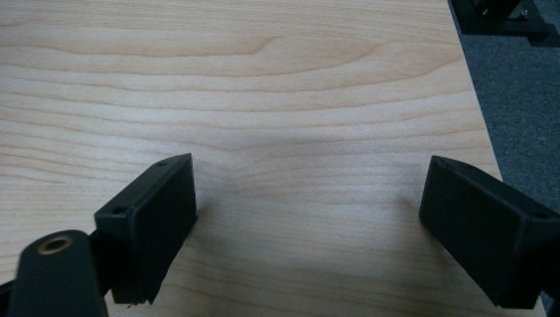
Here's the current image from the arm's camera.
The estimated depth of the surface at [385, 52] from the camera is 14 centimetres.
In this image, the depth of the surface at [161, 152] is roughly 11 centimetres.
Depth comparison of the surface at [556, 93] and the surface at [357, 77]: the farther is the surface at [556, 93].
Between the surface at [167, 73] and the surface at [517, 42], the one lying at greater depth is the surface at [517, 42].
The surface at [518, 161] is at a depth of 80 centimetres.
